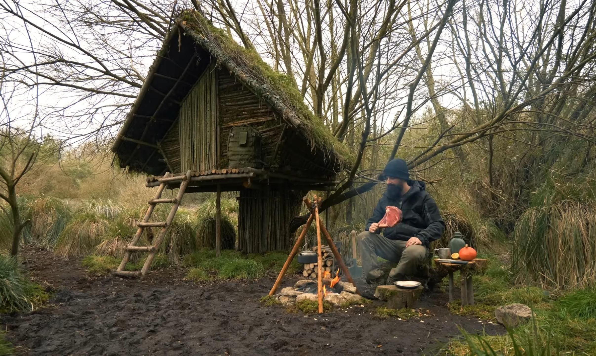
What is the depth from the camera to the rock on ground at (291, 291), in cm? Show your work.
Opposite edges: (280, 291), (303, 292)
Physical size across the view ≈ 30.7 cm
Size in pixels = √((303 - 280)² + (292 - 291)²) = 23 px
Focal length ≈ 410 px
Depth = focal length × physical size / size in pixels = 410 × 30.7 / 23 = 547.3 cm
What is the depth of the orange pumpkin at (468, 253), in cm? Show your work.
Opposite edges: (458, 253), (477, 253)
Physical size across the view ≈ 20.8 cm
Size in pixels = 477 - 458 = 19 px
Depth = focal length × physical size / size in pixels = 410 × 20.8 / 19 = 448.8 cm
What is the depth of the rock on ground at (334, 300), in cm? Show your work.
Opposite edges: (325, 295), (345, 302)
Physical size across the view ≈ 26.4 cm
Size in pixels = √((345 - 325)² + (302 - 295)²) = 21 px
Depth = focal length × physical size / size in pixels = 410 × 26.4 / 21 = 515.4 cm
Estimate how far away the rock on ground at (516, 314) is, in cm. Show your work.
Opposite edges: (496, 319), (531, 311)
Physical size across the view ≈ 34.7 cm
Size in pixels = √((531 - 496)² + (319 - 311)²) = 36 px
Depth = focal length × physical size / size in pixels = 410 × 34.7 / 36 = 395.2 cm
